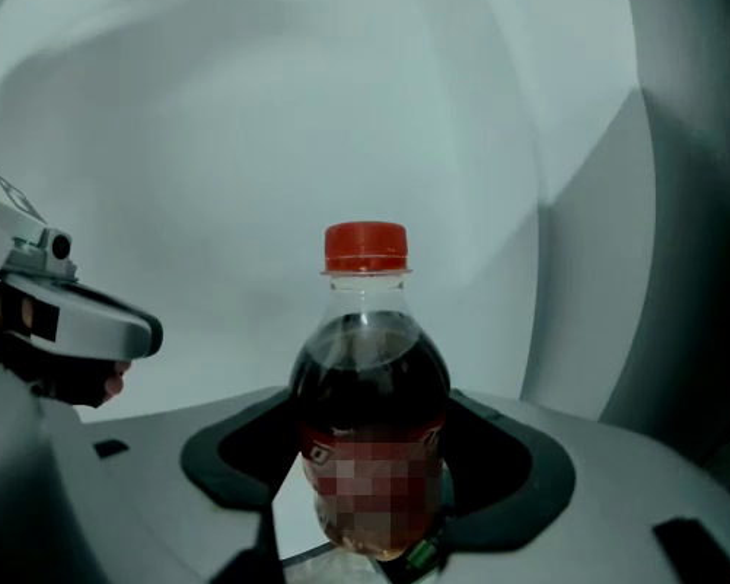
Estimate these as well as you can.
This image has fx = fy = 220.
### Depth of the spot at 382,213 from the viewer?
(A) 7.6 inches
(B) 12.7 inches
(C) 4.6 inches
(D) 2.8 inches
B

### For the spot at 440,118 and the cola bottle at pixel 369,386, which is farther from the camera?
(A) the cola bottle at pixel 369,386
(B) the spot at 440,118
B

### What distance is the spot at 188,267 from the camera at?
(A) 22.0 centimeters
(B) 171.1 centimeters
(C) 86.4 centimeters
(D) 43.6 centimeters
A

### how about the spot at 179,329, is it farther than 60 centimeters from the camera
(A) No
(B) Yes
A

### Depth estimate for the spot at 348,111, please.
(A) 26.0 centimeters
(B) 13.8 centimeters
A

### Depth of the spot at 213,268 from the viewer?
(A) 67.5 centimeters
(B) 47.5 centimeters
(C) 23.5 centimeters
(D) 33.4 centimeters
C

